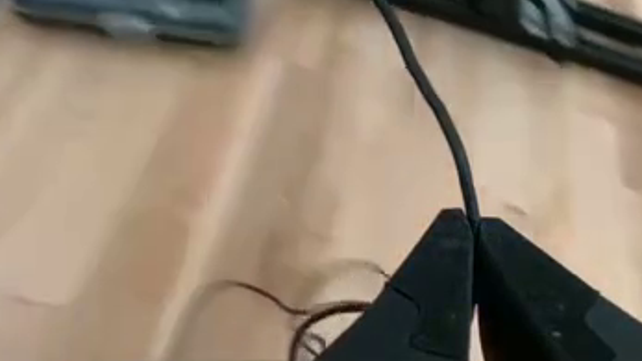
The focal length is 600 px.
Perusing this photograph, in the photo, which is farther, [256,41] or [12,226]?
[256,41]

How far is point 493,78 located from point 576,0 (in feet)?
0.46

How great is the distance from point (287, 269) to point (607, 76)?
35.4 centimetres

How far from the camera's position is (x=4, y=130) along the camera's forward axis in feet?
1.30

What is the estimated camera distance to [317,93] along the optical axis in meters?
0.46

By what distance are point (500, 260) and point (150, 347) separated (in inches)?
11.89

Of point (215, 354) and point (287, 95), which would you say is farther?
point (287, 95)

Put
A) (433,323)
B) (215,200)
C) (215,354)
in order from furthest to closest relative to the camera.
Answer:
(215,200) > (215,354) > (433,323)

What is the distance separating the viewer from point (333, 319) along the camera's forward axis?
37.3 centimetres

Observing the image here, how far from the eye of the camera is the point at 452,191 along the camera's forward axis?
1.421 ft

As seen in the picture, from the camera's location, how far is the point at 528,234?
426 millimetres

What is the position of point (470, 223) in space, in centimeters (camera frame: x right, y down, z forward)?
(2.6, 0.7, 10.0)

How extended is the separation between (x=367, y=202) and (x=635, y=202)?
226mm

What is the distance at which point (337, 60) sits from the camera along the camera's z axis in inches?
18.67

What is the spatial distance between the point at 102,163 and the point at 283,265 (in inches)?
5.12

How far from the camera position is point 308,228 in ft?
1.31

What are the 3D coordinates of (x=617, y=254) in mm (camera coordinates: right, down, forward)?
(224, 57, 428)

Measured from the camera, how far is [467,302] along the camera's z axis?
0.07 metres

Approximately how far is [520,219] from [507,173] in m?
0.04

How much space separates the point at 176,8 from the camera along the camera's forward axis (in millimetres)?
440

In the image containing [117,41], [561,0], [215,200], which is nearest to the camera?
[215,200]

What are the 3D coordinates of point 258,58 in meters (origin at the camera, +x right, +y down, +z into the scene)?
(-0.046, -0.093, 0.461)

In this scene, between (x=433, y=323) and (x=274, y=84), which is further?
(x=274, y=84)
